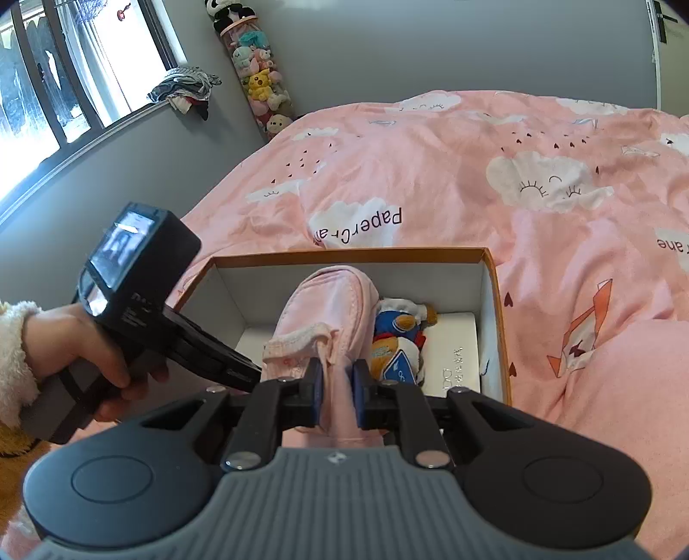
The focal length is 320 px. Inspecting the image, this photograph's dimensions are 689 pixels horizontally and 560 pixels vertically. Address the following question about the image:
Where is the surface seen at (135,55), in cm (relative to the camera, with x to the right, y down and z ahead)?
(-122.7, -139.4, 122.5)

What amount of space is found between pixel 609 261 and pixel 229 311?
0.441 m

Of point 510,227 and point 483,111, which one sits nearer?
point 510,227

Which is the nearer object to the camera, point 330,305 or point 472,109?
point 330,305

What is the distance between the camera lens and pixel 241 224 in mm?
547

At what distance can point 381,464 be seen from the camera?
0.179 feet

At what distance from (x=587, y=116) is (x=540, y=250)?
64.4 centimetres

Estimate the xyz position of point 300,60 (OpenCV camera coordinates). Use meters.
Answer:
(-0.259, -1.475, 1.672)

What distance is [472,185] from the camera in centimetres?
42.5

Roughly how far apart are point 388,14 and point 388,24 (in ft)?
0.206

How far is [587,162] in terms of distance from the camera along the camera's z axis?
0.407 metres

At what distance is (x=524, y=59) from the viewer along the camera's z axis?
3.883ft

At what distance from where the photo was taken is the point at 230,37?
1.477 meters

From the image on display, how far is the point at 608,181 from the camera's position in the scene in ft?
1.272

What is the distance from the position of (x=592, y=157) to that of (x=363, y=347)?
582 mm

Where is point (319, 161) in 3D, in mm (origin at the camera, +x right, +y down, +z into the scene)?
(-56, -330, 779)

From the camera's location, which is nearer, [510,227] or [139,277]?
[139,277]

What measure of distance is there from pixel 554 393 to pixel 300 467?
0.820 ft

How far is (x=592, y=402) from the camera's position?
0.516 feet

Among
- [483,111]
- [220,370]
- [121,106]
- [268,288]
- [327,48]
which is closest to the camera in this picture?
[220,370]

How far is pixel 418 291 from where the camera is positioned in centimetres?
31.7

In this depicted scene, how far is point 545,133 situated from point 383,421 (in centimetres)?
64.1

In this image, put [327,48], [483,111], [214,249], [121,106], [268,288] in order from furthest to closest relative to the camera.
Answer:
[327,48], [121,106], [483,111], [214,249], [268,288]
